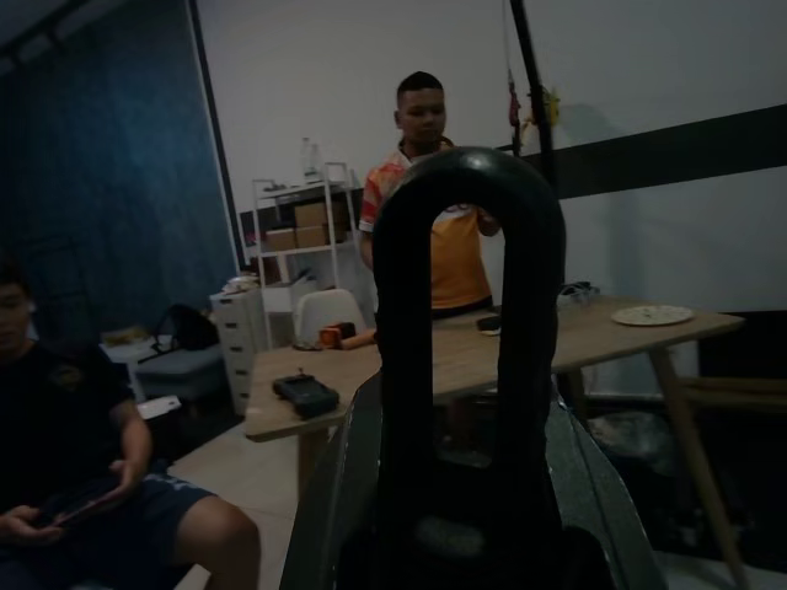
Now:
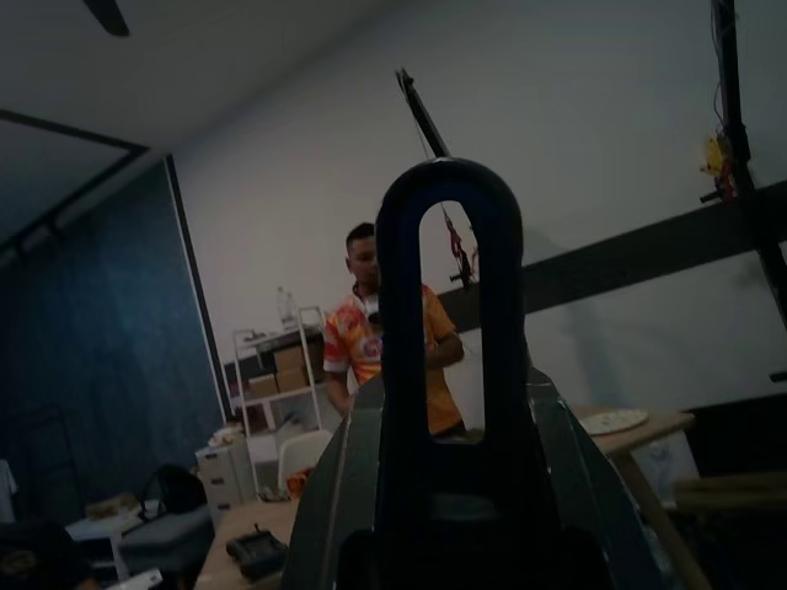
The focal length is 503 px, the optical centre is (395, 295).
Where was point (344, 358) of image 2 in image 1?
hidden
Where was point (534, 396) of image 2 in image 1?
on the gripper
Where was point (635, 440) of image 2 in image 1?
[682, 336]
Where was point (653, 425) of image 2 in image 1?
[700, 324]
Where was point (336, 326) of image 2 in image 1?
[378, 184]
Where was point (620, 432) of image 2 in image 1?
[665, 326]
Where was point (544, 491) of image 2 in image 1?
on the gripper
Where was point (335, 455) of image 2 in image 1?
on the gripper
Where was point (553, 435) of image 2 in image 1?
on the gripper
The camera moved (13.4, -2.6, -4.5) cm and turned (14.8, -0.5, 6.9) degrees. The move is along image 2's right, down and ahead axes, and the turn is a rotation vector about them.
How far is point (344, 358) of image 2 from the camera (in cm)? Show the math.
In image 1: hidden, so can't triangulate
Depth by eye ≈ 157.8 cm
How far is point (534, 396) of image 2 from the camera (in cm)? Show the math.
In image 1: it moves with the camera, so can't triangulate
Depth by eye ≈ 8.5 cm
